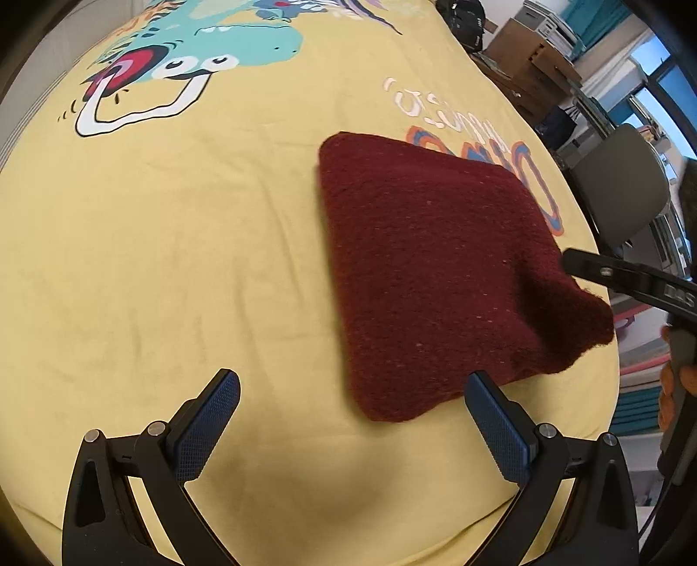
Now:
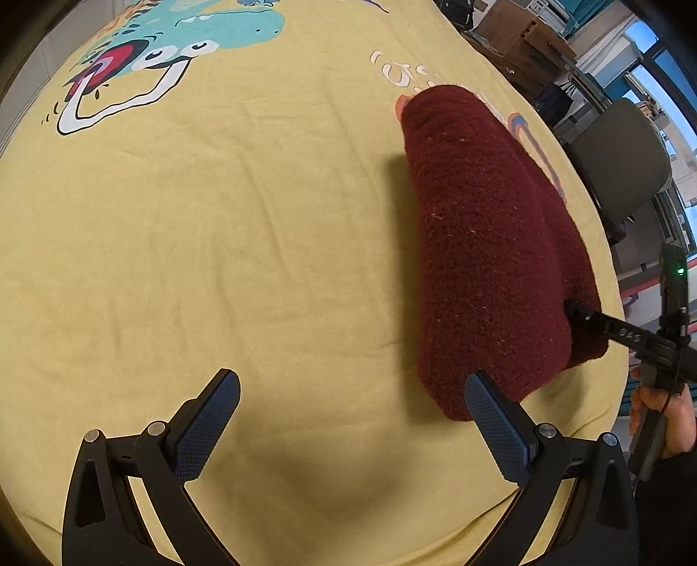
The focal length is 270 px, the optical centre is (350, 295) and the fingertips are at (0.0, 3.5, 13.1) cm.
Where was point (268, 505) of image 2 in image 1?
[273, 506]
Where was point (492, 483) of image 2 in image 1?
[479, 494]
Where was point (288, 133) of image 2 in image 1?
[305, 161]
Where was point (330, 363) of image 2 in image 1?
[337, 379]
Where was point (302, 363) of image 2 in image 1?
[313, 378]
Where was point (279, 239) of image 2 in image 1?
[296, 264]
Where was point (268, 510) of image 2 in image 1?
[272, 510]
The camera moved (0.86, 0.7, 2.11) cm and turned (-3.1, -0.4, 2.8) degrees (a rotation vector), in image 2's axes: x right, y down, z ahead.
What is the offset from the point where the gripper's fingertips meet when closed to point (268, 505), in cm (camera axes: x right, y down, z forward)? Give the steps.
Same point in image 1: (273, 506)
Lens distortion: too large to triangulate
Depth ≈ 14.4 cm
Right of the camera ≈ -5.9 cm
Down from the camera ≈ 15.2 cm
From the fingertips = (right, down, depth) - fingertips = (-5.9, 15.2, 14.4) - (0.0, 3.5, 13.1) = (-5.9, 11.7, 1.3) cm
Between the fingers? no
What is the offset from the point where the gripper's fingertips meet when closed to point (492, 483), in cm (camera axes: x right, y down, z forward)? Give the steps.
Same point in image 1: (479, 494)
Lens distortion: too large to triangulate
Depth ≈ 19.6 cm
Right of the camera ≈ 14.5 cm
Down from the camera ≈ 19.3 cm
From the fingertips = (right, down, depth) - fingertips = (14.5, 19.3, 19.6) - (0.0, 3.5, 13.1) = (14.5, 15.8, 6.5) cm
Between the fingers? no
